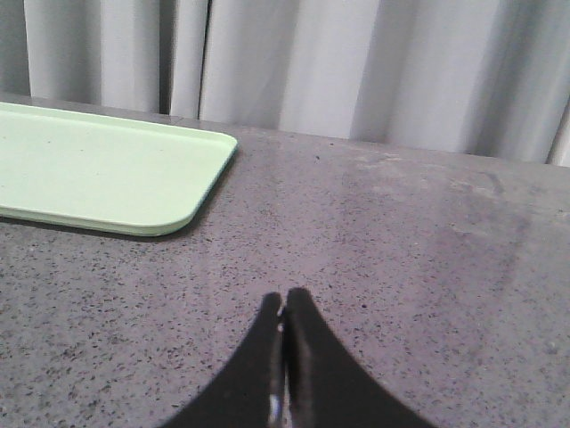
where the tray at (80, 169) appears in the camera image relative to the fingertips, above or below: Above.
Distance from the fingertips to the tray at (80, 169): 364 millimetres.
